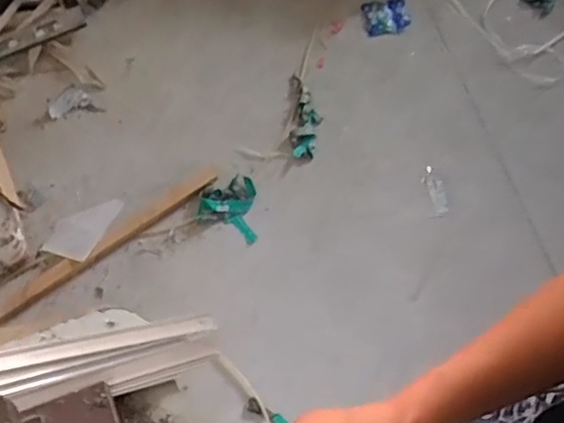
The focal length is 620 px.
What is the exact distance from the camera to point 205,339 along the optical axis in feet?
1.898

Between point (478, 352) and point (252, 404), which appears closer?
point (478, 352)

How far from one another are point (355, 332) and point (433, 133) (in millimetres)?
599

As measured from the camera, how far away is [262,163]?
1708 mm

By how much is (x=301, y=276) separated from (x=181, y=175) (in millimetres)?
420

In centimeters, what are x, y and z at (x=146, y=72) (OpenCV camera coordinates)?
(-39.9, -39.8, 183.3)

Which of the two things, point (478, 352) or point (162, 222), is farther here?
point (162, 222)

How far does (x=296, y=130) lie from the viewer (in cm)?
172.1

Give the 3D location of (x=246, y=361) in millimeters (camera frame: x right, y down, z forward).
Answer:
(-89, 378, 1526)

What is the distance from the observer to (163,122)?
1.726m

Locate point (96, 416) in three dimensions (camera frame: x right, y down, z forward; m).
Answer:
(-0.161, 0.177, 0.506)

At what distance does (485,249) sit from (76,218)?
3.309 feet

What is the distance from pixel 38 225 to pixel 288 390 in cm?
77.7

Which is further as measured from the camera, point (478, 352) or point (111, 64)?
point (111, 64)

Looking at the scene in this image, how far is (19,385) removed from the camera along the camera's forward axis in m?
0.543

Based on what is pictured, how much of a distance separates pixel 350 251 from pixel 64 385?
1097 mm

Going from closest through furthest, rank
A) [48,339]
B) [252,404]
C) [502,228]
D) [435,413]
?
[435,413], [48,339], [252,404], [502,228]

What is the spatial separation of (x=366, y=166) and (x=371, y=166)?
1.5 centimetres

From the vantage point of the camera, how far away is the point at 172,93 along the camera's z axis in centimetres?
179.7

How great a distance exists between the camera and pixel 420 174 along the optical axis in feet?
5.568

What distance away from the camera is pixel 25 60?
1.726m

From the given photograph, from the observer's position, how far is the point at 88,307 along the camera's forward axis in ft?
4.886

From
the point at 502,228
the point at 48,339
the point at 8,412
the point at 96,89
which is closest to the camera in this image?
the point at 8,412
